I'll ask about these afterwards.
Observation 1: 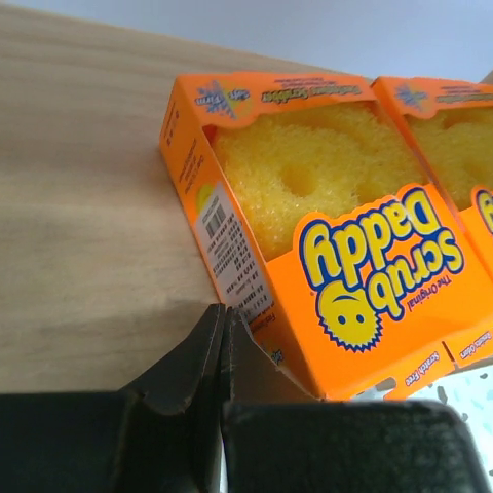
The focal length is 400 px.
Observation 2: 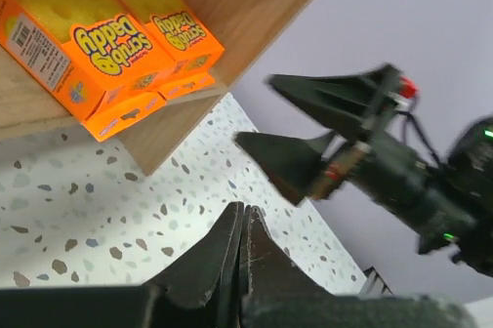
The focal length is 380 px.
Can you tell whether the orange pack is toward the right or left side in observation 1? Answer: right
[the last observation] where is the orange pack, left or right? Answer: left
